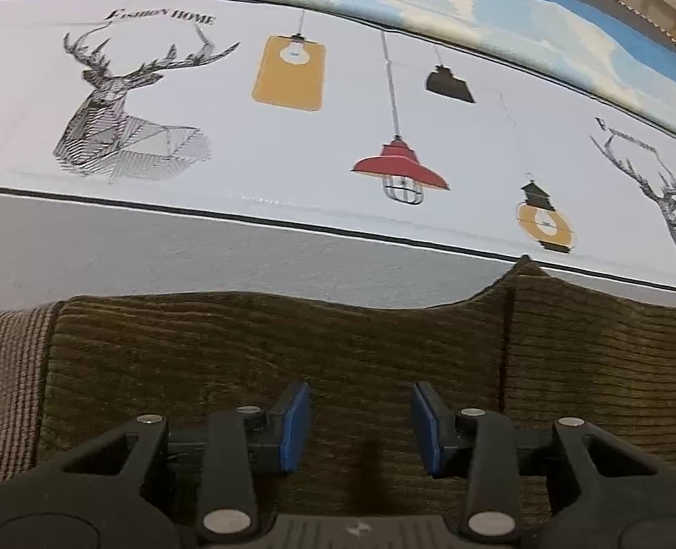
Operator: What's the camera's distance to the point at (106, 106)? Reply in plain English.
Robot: Along the camera's viewing axis, the point at (106, 106) is 31.5 cm out.
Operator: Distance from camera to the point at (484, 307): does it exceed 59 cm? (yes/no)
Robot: no
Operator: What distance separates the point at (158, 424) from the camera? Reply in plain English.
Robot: From the viewpoint of this photo, the point at (158, 424) is 9.2 cm away.
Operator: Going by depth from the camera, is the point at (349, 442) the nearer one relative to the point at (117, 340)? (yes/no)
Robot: no
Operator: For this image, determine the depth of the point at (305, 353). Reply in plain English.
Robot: The depth of the point at (305, 353) is 21.8 cm.
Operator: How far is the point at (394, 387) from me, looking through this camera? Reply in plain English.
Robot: In this image, the depth of the point at (394, 387) is roughly 22.4 cm.
